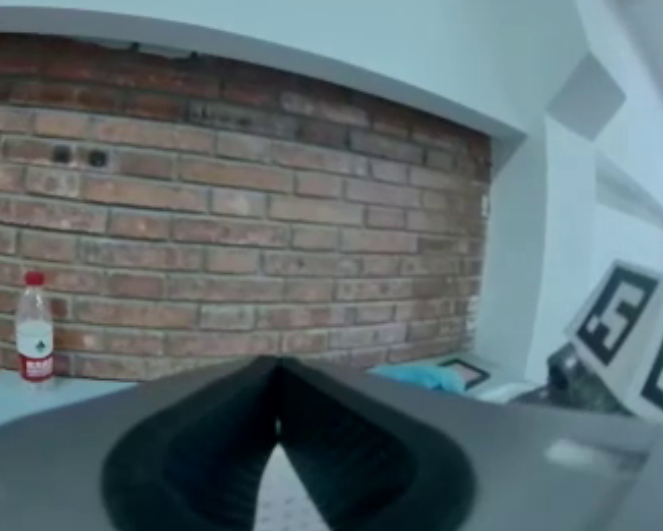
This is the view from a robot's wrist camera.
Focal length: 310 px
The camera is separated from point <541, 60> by 713 millimetres.
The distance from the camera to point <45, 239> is 414 millimetres.
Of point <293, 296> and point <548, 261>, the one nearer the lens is point <293, 296>.
